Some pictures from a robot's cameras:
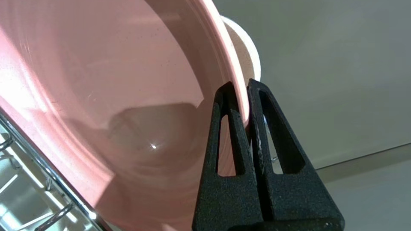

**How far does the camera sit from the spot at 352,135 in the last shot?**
381 millimeters

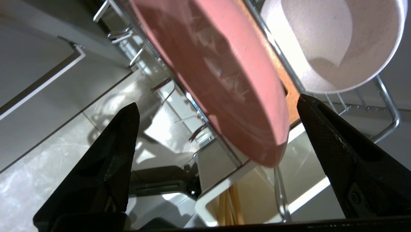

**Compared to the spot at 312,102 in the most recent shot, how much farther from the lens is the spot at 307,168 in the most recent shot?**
138 millimeters

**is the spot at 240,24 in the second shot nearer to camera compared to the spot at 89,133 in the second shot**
Yes

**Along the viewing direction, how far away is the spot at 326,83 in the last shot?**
231 millimeters

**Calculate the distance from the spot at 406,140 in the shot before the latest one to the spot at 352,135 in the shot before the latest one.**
66 millimeters

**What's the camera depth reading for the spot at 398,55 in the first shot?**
279 millimeters

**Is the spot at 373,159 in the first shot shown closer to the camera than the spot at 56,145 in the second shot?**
Yes

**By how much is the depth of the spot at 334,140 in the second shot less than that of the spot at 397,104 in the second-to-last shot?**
218 millimeters

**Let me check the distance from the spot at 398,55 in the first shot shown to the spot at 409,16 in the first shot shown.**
44 millimeters

